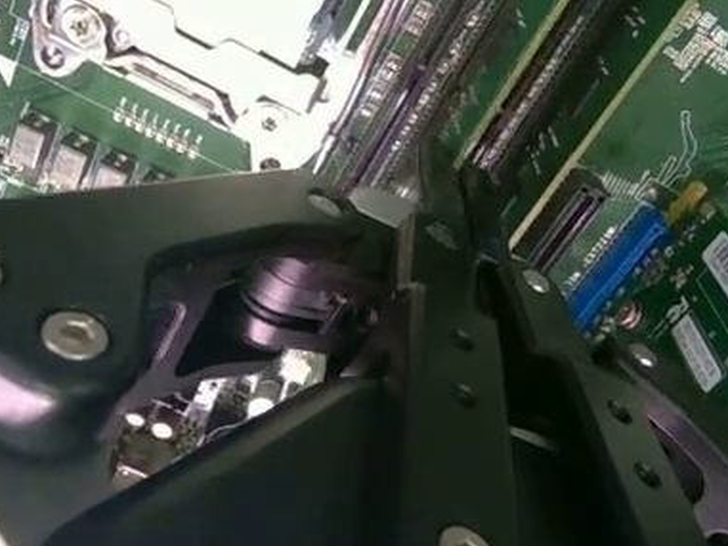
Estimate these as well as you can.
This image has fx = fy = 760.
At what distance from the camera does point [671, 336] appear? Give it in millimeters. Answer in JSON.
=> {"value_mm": 154}
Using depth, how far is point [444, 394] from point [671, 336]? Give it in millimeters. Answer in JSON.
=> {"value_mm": 87}
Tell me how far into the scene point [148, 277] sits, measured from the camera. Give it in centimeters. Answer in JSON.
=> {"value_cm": 8.6}
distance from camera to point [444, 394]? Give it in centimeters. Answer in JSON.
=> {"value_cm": 8.6}
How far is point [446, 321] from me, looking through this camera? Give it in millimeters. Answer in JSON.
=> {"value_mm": 101}
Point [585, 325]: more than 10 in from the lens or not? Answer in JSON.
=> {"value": false}
